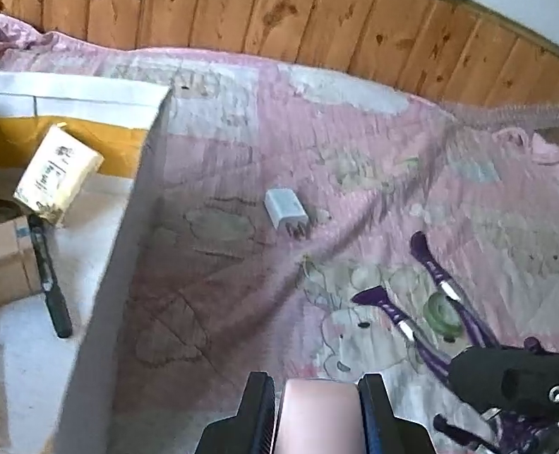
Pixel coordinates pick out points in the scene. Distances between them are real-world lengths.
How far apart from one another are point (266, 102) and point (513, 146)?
0.51 meters

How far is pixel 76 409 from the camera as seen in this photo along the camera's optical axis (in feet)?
0.53

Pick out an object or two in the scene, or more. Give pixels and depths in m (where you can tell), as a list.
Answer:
- yellowish packet (58,169): 0.345 m
- open white box (117,261)
- white charger plug (284,212): 0.424 m
- small cardboard carton (2,265): 0.273 m

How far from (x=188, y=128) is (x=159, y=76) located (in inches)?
6.23

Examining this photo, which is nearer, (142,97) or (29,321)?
(29,321)

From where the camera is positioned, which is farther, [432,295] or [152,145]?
[432,295]

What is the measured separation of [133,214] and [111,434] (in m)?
0.14

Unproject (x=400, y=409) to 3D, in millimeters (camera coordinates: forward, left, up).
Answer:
(306, -93, -141)

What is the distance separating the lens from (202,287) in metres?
0.36

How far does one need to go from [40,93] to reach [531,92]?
2.725 ft

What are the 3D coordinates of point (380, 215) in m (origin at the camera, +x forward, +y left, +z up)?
(0.481, -0.114, 0.014)

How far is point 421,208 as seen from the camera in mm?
516

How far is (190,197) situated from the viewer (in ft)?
1.43

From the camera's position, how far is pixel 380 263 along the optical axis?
426 mm

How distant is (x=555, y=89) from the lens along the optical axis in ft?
2.38

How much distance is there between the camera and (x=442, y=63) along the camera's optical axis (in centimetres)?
71.3

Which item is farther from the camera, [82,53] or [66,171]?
[82,53]

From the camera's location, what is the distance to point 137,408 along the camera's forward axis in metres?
0.27
